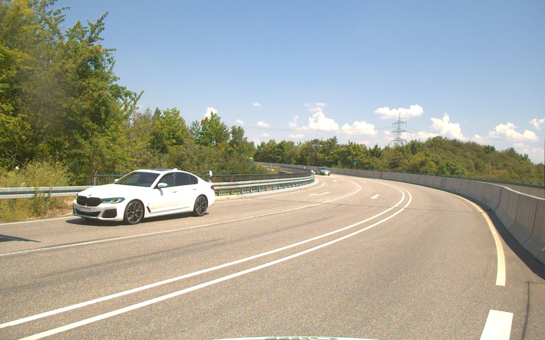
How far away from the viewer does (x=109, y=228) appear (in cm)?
1195

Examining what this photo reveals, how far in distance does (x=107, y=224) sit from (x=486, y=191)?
22.4 m

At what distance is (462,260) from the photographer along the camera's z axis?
28.3 ft

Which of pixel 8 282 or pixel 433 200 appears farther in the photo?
pixel 433 200

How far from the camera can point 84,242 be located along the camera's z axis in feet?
31.7

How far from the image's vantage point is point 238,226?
13167 mm

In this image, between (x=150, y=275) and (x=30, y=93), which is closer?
(x=150, y=275)

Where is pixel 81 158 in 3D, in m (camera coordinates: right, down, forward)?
(-10.08, -0.43, 23.58)

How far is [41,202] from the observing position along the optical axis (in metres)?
13.7

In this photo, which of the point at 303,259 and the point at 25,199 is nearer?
the point at 303,259

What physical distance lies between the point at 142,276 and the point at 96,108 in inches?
713

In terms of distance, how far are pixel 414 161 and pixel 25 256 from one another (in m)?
73.0

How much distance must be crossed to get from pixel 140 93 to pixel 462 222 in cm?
2024

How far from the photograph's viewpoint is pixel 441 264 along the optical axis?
818 centimetres

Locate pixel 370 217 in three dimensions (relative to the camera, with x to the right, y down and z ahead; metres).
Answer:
(3.35, 1.73, 16.49)

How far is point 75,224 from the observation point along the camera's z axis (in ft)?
41.4

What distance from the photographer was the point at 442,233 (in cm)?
1282

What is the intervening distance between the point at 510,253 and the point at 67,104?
19279 millimetres

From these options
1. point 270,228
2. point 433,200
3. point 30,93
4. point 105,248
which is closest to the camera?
point 105,248

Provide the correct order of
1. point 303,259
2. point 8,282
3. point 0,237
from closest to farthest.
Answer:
point 8,282 < point 303,259 < point 0,237

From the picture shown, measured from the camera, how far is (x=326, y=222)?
14.3 m

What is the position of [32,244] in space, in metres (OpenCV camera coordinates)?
(-4.99, 1.51, 9.35)

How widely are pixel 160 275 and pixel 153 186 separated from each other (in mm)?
7512
